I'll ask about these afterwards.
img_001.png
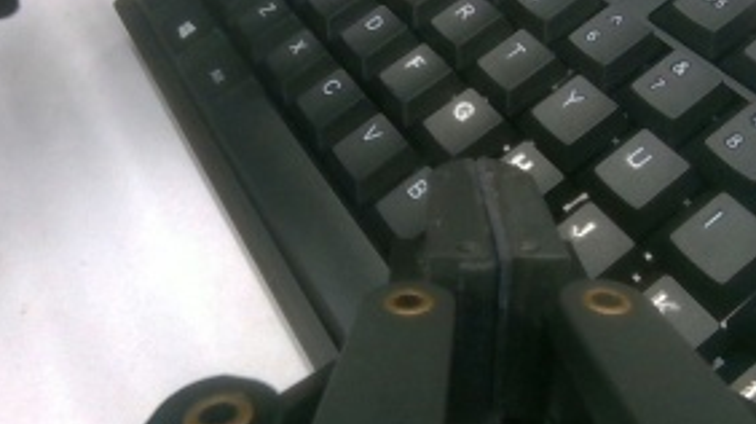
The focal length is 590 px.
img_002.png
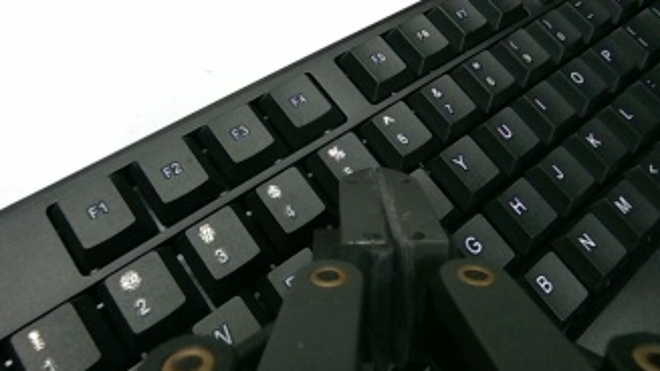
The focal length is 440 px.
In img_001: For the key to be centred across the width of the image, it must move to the left.
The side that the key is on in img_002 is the left.
